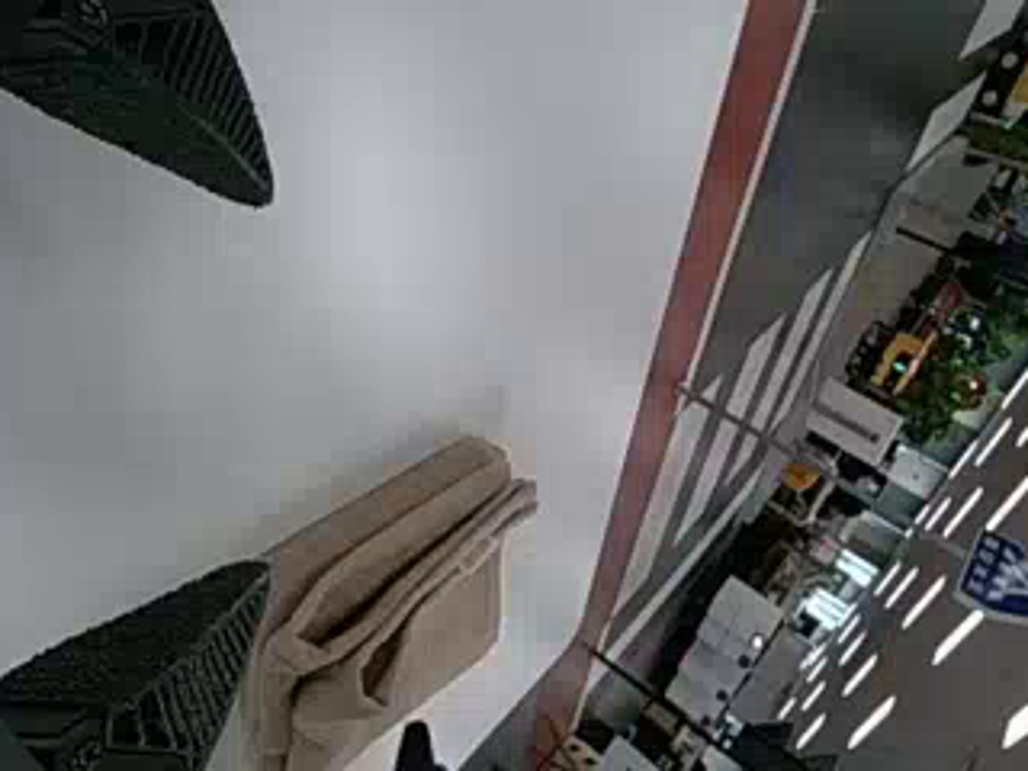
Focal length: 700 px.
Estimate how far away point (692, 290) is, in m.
3.038
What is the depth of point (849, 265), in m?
5.434
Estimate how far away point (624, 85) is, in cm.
36.6
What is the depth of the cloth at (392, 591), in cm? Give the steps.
True span ≈ 19.7 cm
Endpoints: (245, 707), (531, 484)
Apparent span = √((531 - 245)² + (707 - 484)²) = 363 px
Depth = focal length × true span / apparent span = 700 × 19.7 / 363 = 38.0 cm
